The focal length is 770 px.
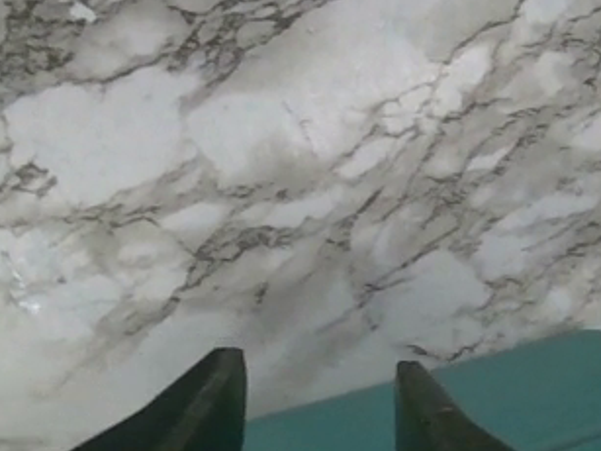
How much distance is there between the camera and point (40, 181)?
26.2 centimetres

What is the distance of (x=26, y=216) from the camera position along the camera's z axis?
26.1cm

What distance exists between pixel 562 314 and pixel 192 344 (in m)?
0.15

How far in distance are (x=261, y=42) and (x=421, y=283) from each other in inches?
4.16

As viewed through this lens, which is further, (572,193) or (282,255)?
(572,193)

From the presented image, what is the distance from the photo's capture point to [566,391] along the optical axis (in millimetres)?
215

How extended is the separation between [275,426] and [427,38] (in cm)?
15.4

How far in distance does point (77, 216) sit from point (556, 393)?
16.5 centimetres

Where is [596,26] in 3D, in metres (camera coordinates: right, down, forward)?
(0.120, -0.080, 0.309)

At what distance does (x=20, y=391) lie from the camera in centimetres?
25.7

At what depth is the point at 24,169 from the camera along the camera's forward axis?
0.26m

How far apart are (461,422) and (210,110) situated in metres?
0.19

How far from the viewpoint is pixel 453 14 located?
29.6 centimetres

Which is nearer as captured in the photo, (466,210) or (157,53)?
(157,53)

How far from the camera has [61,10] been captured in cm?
26.7

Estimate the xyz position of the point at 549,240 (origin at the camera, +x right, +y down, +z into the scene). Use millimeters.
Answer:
(99, 6, 300)

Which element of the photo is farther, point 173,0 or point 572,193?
point 572,193

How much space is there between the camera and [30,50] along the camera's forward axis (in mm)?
264

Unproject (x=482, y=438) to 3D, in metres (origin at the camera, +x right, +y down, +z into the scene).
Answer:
(0.024, 0.028, 0.098)

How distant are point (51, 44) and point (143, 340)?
10.4 cm

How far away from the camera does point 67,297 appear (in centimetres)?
26.2
